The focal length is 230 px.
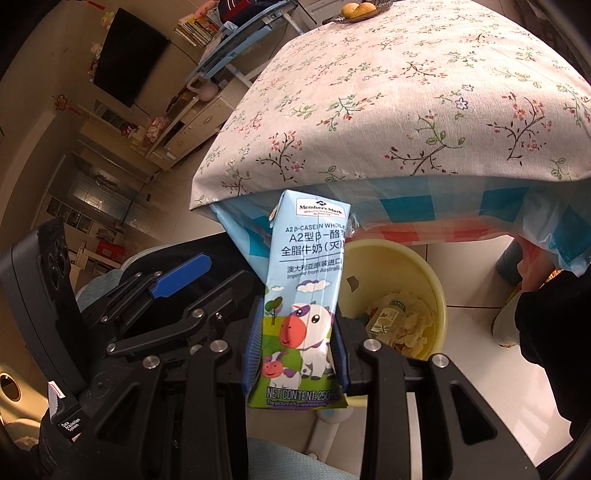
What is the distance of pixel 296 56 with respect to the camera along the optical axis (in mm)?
312

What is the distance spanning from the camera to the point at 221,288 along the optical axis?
5.25 inches

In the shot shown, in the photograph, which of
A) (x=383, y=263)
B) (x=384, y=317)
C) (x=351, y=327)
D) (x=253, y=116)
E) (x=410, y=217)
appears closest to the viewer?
(x=351, y=327)

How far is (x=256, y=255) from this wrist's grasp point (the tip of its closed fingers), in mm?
222

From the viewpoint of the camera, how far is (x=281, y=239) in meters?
0.12

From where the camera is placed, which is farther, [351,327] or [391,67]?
[391,67]

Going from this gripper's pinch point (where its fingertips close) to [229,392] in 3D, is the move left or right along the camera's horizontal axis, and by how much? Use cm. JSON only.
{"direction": "left", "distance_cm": 2.2}

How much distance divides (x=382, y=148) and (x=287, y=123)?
3.78 inches

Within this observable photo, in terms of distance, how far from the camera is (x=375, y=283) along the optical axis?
1.358 ft

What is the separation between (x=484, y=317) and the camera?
33.0 centimetres

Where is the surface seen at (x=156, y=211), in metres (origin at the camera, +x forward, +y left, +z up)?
(2.154, 1.540, 0.400)

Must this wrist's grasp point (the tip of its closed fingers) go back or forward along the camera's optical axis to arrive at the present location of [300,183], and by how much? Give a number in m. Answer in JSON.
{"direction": "forward", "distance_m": 0.078}

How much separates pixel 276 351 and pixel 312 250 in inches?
2.08

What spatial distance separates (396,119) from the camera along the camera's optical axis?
0.12 m

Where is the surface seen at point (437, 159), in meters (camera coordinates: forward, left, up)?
(0.127, -0.098, 0.061)

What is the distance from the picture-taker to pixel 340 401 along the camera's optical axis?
7.4 cm

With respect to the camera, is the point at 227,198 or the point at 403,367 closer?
the point at 403,367

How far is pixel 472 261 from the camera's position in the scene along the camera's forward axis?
1.272 feet

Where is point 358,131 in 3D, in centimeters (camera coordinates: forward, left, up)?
(14.1, -4.4, 8.2)

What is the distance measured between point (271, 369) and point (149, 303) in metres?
0.12

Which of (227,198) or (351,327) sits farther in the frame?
(227,198)

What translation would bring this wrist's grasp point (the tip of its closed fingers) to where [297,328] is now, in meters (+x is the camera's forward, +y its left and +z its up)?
(-0.039, 0.000, 0.003)

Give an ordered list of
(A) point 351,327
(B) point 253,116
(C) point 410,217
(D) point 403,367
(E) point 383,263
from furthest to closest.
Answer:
1. (E) point 383,263
2. (B) point 253,116
3. (C) point 410,217
4. (A) point 351,327
5. (D) point 403,367

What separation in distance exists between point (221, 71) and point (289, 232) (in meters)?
1.87

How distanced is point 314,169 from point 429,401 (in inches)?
7.10

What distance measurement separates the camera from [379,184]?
192mm

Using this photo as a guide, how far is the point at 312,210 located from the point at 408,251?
6.95 inches
